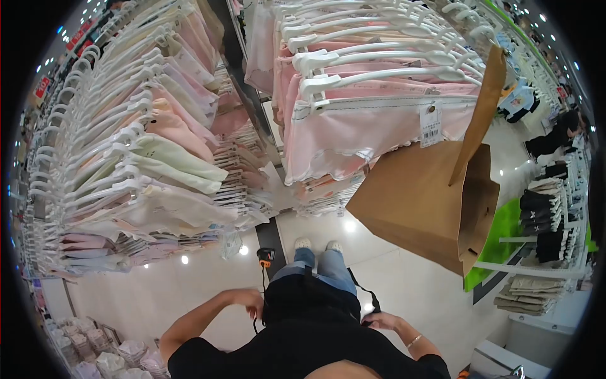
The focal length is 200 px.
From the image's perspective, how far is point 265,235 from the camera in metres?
1.21

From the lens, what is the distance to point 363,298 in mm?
591

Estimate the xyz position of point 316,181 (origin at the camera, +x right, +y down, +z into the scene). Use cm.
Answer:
(2.3, -3.4, 45.7)

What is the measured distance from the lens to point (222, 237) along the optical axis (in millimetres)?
1218

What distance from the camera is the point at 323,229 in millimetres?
1263

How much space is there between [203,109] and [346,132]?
0.810 ft

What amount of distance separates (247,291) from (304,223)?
894 millimetres

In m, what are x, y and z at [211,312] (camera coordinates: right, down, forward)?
(-0.203, 0.249, 0.327)

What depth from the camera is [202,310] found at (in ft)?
1.03

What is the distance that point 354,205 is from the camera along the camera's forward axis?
0.35 meters

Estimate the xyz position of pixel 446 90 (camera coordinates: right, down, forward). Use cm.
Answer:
(17.5, -13.1, 16.7)

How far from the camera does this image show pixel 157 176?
165 millimetres

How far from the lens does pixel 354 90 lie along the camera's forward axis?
0.15 metres

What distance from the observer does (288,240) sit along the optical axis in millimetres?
1249
